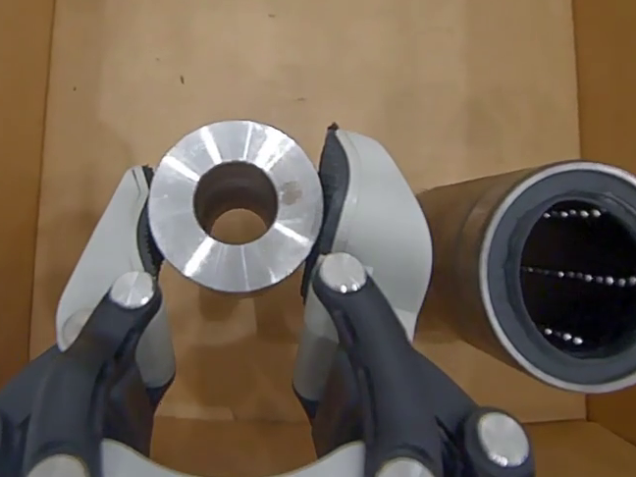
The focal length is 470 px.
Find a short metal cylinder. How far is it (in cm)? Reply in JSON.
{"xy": [564, 269], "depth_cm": 12.0}
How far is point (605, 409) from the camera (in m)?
0.160
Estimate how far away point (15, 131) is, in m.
0.151
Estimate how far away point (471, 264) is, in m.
0.106
